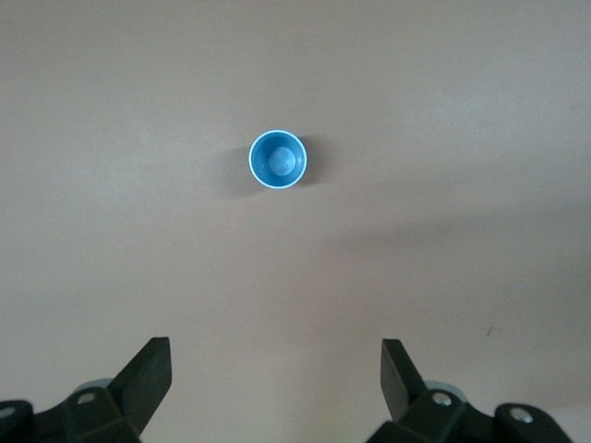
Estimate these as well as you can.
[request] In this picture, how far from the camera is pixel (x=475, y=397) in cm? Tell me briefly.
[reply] About 65.0cm.
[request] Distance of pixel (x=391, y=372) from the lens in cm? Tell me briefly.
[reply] It's about 13.5cm away.
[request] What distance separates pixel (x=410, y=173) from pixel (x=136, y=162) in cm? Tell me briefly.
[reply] Looks like 44.7cm.
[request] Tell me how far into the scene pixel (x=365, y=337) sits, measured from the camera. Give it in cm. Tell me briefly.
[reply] I'd estimate 62.9cm.
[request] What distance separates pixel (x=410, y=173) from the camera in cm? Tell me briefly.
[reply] About 58.7cm from the camera.
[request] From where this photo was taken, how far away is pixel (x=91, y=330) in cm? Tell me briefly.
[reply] Roughly 61.9cm.
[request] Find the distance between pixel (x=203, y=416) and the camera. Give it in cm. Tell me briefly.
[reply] Maybe 64.7cm.
